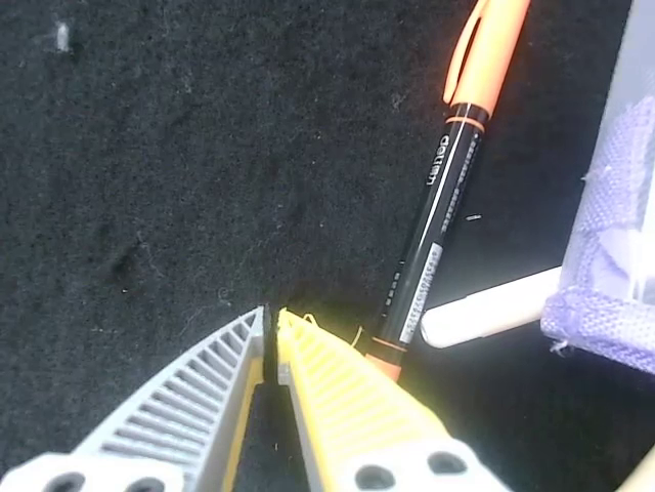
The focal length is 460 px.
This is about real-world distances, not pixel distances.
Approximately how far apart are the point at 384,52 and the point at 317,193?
0.049 meters

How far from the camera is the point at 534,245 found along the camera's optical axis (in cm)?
14.2

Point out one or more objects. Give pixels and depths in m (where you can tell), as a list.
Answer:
- rounded white marker (491, 309)
- slim pen (435, 215): 0.136 m
- purple mesh pouch (614, 297)

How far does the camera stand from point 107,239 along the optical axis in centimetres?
14.0

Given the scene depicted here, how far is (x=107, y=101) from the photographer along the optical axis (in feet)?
0.472

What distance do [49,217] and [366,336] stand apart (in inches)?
4.01

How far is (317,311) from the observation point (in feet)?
0.453

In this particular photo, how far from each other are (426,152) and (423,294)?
0.143ft

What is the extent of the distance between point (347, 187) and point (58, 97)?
93mm

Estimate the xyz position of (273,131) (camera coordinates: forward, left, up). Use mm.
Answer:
(143, 13, 33)

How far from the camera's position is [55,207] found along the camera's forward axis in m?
0.141

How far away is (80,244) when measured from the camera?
140 mm

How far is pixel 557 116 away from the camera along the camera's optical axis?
0.146 meters

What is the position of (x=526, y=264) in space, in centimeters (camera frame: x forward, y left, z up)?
(14.2, -6.4, -0.8)

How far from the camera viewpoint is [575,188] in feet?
0.472
